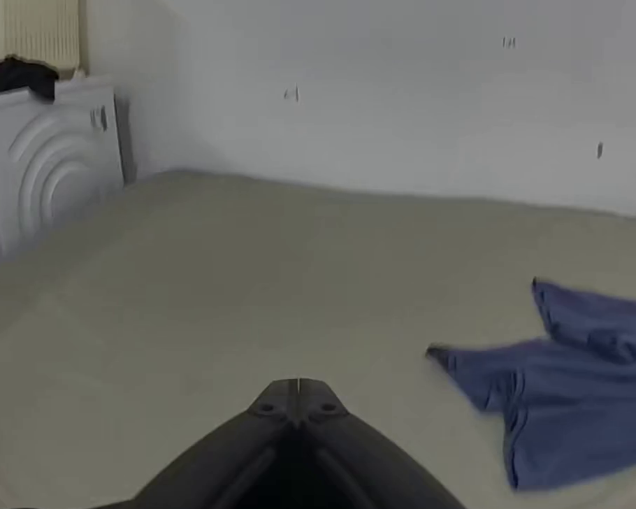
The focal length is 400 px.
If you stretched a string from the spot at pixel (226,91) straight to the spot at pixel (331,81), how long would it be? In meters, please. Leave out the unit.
0.346
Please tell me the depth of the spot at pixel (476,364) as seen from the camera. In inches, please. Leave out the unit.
18.4
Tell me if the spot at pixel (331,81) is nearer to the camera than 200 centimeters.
Yep.
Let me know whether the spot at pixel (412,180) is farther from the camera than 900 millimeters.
Yep.
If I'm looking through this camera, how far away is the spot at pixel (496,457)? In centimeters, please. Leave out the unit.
35.1
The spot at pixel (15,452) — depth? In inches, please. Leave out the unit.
12.2
